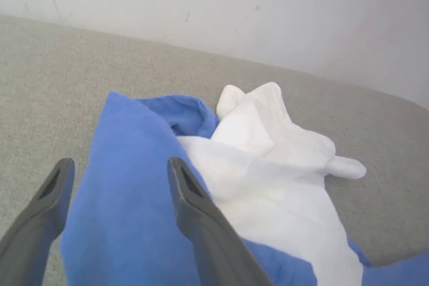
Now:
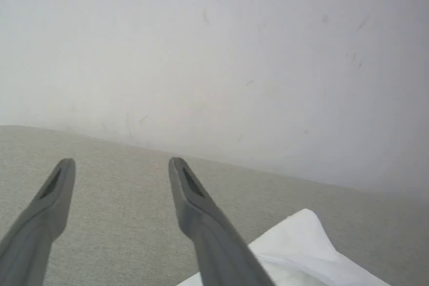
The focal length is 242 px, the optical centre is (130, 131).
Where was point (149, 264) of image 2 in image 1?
[58, 135]
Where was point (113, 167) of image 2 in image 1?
[24, 42]
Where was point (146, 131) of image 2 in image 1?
[77, 10]
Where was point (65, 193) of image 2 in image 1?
on the gripper
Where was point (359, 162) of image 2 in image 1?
[302, 43]
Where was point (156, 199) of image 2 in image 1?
[76, 72]
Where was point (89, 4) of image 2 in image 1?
out of view
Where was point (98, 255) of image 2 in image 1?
out of view
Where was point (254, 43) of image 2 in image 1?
out of view
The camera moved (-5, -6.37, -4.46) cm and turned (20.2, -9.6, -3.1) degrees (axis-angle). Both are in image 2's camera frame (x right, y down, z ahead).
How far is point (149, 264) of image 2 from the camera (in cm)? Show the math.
Match in image 1: (58, 135)
Lens distortion: small
Corrected for the turn = (58, 135) rotated by (-20.2, 9.6, 3.1) degrees = (95, 220)
Disparity in x = 95 − 149 = -54 px
Pixels from centre = 95 − 130 = -35 px
Depth = (focal length × move right − pixels from centre × move ahead) ÷ disparity = (242 × (-5) − (-35) × (-4.46)) ÷ (-54) = (-1210 − 156.1) ÷ (-54) = -1366.1 ÷ (-54) = 25.3 cm
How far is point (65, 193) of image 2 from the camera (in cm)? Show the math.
Match in image 1: it moves with the camera, so can't triangulate
Depth by eye ≈ 8.8 cm
